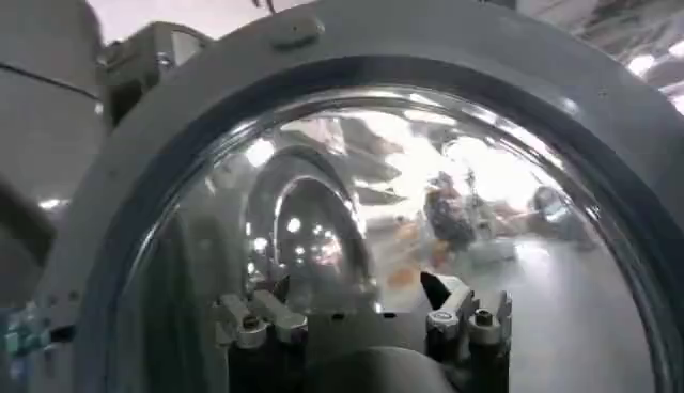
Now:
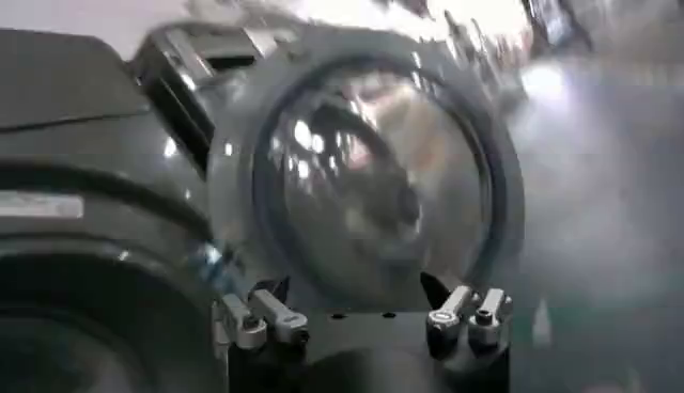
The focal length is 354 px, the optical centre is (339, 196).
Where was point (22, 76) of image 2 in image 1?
out of view
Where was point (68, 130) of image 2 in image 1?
out of view
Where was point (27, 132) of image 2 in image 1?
out of view
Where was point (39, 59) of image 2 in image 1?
out of view
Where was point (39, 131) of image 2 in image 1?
out of view
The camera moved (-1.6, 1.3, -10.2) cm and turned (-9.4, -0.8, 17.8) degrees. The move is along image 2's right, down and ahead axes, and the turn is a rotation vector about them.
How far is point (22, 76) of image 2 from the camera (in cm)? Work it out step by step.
Match in image 1: out of view, so can't triangulate
Depth ≈ 38.7 cm
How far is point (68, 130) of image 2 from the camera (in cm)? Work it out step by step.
Match in image 1: out of view, so can't triangulate
Depth ≈ 39.5 cm
